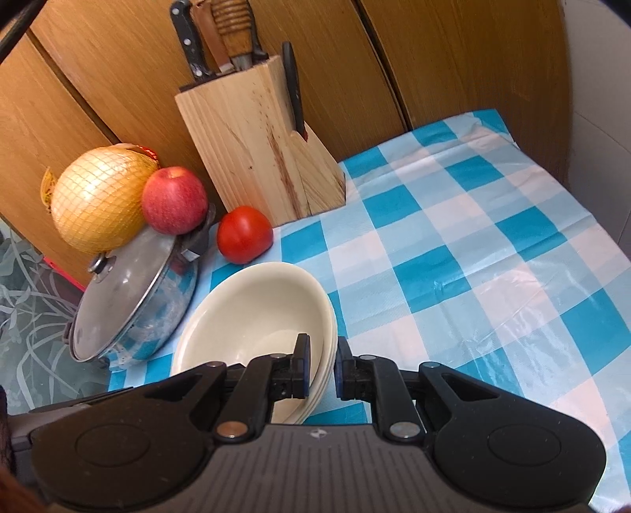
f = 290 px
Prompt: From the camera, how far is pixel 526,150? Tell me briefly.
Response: The z-distance from the camera to pixel 526,150 is 41.8 centimeters.

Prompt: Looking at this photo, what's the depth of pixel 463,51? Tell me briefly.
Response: Pixel 463,51 appears at a camera distance of 29.0 centimeters.

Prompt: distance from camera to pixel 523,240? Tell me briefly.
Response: Pixel 523,240 is at a depth of 22.0 centimeters.

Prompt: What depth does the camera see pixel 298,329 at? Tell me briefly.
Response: In camera coordinates, pixel 298,329 has a depth of 17.7 centimeters.

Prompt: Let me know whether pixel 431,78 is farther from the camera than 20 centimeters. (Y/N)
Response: Y.

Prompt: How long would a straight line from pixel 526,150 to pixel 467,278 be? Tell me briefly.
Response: The real-world distance between pixel 526,150 and pixel 467,278 is approximately 40.5 centimeters.

